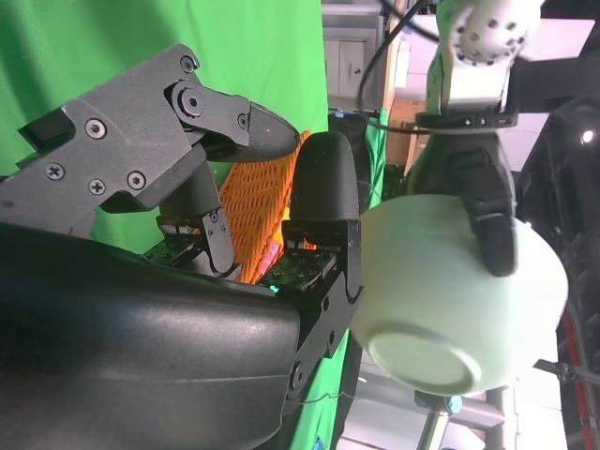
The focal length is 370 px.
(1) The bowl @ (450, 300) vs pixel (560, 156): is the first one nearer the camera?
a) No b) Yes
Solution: b
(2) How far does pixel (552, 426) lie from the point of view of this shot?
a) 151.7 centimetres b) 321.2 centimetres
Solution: a
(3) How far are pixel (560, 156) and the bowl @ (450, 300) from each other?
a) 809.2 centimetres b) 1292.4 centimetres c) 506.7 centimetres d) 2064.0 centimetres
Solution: c
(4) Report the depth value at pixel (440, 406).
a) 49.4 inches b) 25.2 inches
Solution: a
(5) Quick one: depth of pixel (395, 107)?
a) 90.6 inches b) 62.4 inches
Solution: a
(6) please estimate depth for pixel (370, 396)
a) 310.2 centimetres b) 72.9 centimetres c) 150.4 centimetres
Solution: c
